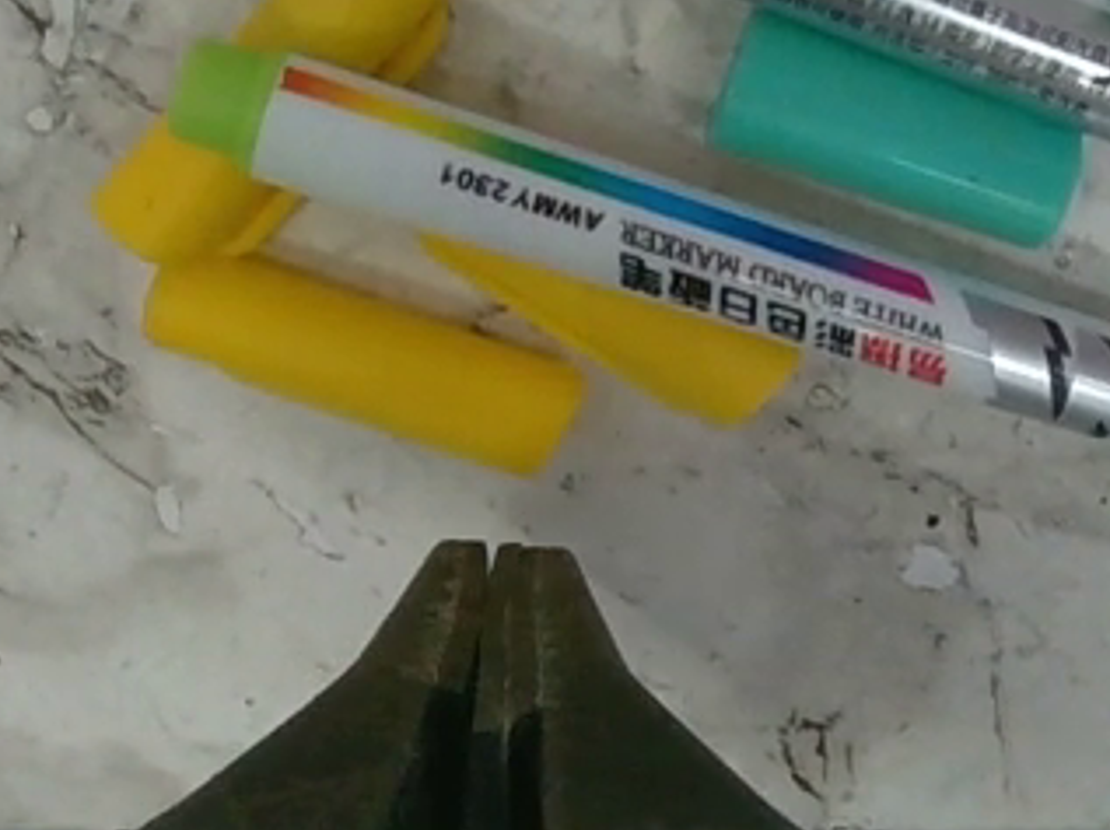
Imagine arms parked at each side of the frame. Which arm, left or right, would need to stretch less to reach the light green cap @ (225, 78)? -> Left
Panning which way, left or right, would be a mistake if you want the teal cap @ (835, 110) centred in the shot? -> Left
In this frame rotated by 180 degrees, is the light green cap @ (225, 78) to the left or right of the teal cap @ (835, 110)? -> Right
